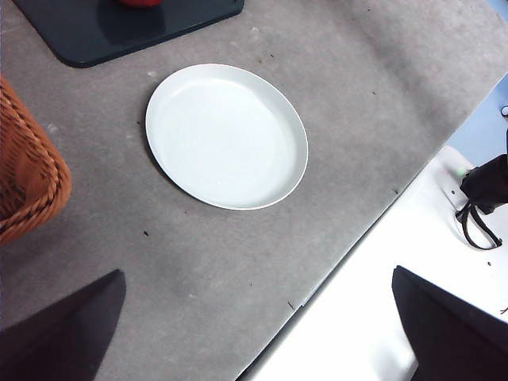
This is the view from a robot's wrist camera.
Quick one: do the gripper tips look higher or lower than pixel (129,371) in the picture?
higher
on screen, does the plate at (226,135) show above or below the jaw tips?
above
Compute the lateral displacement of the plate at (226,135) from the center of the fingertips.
4.0 centimetres left
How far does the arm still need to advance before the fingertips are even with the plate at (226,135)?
30.7 centimetres
